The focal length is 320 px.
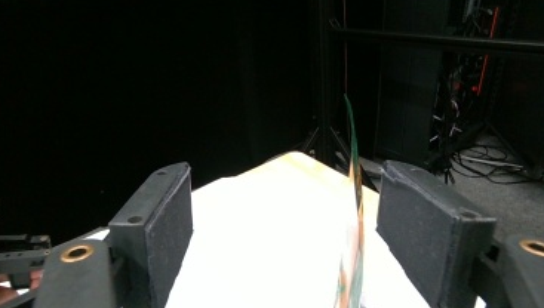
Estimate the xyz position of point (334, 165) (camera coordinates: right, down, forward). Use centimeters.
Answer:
(32.4, 5.9, 170.3)

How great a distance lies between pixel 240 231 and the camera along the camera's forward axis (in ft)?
1.51

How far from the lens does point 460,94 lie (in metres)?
1.80

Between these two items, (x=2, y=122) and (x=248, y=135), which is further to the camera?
(x=248, y=135)

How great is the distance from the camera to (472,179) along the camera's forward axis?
1630mm

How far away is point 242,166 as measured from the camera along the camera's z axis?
1.49 m

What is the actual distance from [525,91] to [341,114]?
33.81 inches

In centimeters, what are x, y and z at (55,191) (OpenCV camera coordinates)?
(-73.7, 12.8, 105.8)

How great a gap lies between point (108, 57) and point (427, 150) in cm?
146.3

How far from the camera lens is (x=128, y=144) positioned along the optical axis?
1.15 m

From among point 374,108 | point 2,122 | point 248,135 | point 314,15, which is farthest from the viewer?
point 374,108

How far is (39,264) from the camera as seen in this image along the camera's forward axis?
30.1cm

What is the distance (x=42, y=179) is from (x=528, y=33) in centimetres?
211.1

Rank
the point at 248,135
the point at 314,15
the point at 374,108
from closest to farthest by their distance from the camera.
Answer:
the point at 314,15 → the point at 248,135 → the point at 374,108

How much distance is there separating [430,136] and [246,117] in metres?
0.91

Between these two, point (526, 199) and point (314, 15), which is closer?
point (314, 15)

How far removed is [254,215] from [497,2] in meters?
1.85

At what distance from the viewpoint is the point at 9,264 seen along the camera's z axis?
0.964 ft

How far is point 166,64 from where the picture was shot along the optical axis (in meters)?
1.13

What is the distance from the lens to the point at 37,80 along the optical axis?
3.034 ft

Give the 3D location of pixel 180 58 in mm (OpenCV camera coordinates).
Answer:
(-330, -342, 1147)

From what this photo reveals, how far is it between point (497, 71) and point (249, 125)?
140.3 centimetres

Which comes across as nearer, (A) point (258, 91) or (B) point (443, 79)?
(A) point (258, 91)
